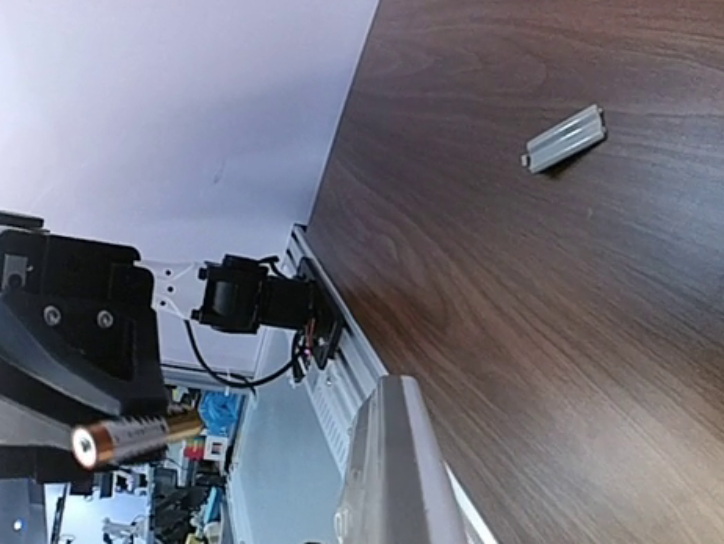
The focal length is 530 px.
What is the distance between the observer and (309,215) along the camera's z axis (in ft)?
2.72

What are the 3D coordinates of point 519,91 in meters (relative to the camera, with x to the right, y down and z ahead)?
(0.110, -0.128, 0.350)

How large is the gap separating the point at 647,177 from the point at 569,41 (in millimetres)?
125

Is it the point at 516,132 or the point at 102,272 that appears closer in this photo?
the point at 102,272

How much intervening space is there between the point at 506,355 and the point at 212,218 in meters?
0.59

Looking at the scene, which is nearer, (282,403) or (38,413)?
(38,413)

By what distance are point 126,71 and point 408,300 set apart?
53.4 centimetres

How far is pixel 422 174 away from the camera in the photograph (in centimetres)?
46.6

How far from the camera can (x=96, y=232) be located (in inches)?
29.79

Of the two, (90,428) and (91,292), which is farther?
(91,292)

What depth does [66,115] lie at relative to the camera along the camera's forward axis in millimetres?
672

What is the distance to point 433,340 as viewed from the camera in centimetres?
40.0

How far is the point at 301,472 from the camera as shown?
0.61 meters

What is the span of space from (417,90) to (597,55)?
25.1 cm

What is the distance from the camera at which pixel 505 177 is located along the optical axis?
351mm

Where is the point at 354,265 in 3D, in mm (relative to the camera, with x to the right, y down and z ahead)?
(-8, -7, 573)

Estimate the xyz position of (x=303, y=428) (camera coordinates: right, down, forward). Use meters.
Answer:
(-0.072, 0.190, 0.627)

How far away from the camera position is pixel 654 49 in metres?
0.24

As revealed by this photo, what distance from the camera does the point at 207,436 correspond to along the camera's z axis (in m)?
1.02

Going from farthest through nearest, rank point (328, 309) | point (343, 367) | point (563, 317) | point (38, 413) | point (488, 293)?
1. point (328, 309)
2. point (343, 367)
3. point (488, 293)
4. point (563, 317)
5. point (38, 413)

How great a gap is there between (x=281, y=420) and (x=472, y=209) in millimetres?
460

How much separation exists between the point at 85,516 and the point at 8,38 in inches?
161.04

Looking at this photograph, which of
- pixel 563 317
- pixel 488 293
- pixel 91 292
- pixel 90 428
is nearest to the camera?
pixel 90 428
